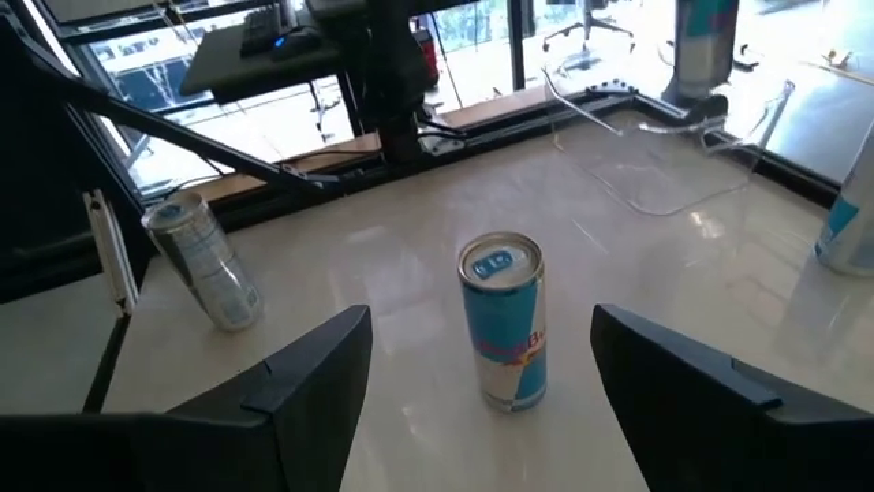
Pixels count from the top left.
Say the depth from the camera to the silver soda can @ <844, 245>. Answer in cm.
37 centimetres

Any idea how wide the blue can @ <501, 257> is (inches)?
2 inches

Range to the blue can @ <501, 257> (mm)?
270 millimetres

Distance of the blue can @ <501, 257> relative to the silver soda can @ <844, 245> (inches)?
12 inches

